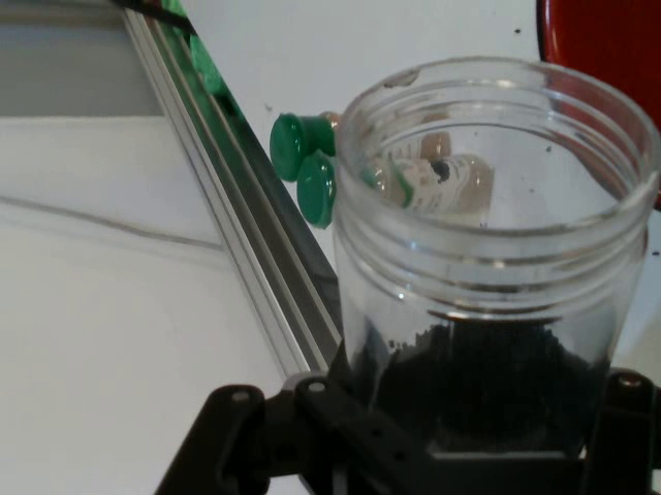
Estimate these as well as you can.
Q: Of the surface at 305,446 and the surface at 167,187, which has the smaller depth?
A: The surface at 305,446
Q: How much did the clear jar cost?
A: I can't tell the jar's price from the photo.
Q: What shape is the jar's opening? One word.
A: Round
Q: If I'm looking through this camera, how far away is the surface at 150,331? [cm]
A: Around 67.6 cm
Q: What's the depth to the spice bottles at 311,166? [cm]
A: Around 31.3 cm
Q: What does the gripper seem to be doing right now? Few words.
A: Holding a clear jar
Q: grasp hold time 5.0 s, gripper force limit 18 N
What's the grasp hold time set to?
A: The grasp hold time is 5.0 s.
